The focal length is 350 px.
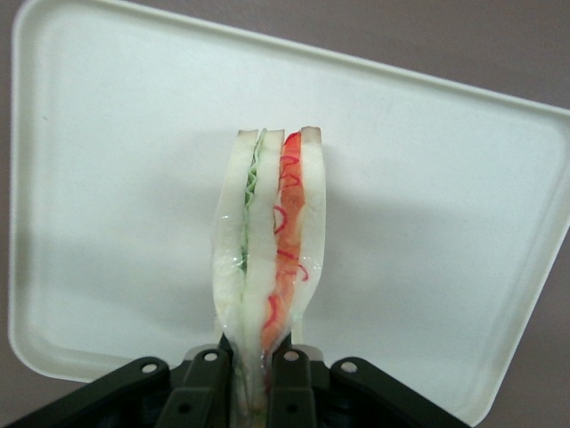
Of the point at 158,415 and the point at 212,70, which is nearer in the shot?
the point at 158,415

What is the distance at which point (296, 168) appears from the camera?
0.559 ft

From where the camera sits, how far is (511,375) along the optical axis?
289 millimetres

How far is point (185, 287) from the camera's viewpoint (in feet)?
0.845

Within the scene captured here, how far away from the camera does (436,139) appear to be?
0.237m

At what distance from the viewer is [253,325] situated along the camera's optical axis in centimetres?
13.6

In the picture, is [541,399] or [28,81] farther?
[541,399]

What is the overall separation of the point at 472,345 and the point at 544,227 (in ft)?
0.352

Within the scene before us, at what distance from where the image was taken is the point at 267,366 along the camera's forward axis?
0.132m

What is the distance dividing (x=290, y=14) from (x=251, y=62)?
0.038 m

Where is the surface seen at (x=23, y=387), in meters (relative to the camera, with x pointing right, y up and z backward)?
(-0.210, -0.134, -0.274)

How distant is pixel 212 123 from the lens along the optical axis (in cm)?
22.9

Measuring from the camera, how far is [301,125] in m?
0.231

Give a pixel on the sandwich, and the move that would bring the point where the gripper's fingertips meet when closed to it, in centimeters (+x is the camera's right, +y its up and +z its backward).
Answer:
(268, 251), offset (0.4, 3.8, 1.4)

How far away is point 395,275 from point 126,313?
0.676ft

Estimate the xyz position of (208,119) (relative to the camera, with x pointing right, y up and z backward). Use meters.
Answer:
(-0.052, 0.065, -0.228)
